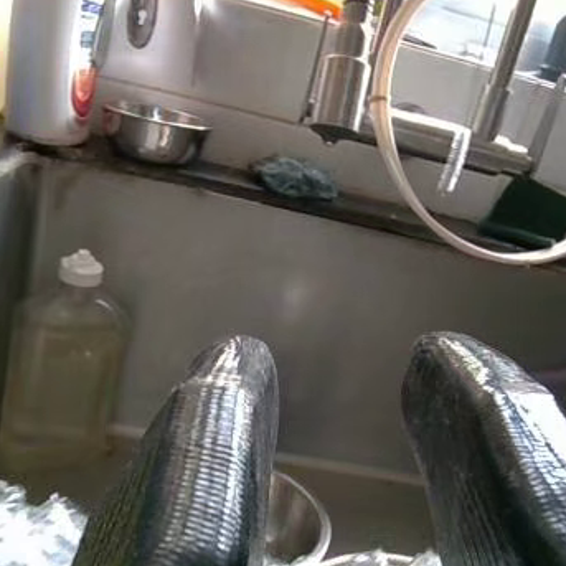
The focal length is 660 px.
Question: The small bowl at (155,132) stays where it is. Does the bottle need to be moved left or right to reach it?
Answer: Right.

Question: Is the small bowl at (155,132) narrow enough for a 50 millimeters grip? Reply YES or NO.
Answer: NO.

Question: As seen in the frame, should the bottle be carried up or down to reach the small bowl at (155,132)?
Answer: Up.

